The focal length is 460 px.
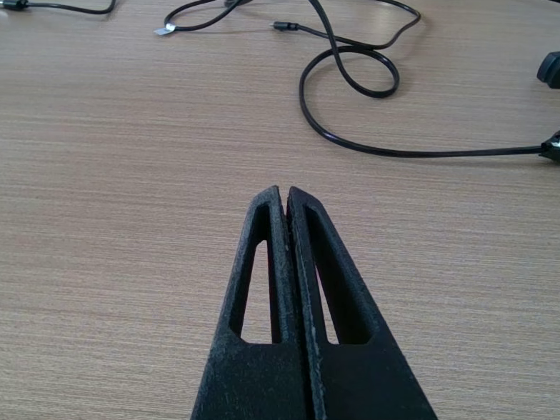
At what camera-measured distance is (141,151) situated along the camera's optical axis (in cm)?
28.3

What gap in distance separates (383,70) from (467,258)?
0.582 ft

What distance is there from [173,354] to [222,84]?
20.8 centimetres

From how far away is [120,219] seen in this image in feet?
0.80

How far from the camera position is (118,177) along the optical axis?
266mm

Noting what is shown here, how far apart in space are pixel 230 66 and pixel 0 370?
25.6cm

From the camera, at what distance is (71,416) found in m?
0.17

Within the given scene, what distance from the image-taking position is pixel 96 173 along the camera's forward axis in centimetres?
26.7

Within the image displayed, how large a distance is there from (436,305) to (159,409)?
0.432 ft

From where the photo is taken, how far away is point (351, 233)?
0.25m

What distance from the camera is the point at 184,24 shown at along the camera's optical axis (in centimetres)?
39.3

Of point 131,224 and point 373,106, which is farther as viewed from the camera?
point 373,106

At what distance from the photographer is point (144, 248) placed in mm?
231

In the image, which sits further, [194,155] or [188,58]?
[188,58]

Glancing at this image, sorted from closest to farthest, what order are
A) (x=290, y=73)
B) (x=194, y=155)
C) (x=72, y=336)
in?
(x=72, y=336), (x=194, y=155), (x=290, y=73)

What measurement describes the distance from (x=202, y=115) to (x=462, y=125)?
17.4cm

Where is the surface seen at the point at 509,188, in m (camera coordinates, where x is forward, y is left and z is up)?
(0.281, -0.133, 0.013)

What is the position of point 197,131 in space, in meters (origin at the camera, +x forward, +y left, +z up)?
(0.300, 0.055, 0.051)

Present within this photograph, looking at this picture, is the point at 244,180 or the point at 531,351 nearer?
the point at 531,351

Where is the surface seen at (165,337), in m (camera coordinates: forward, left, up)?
(0.199, 0.051, -0.056)

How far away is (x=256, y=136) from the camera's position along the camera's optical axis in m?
0.30

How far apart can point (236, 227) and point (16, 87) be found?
206 millimetres

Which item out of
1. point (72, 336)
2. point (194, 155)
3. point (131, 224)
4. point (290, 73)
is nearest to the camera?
point (72, 336)
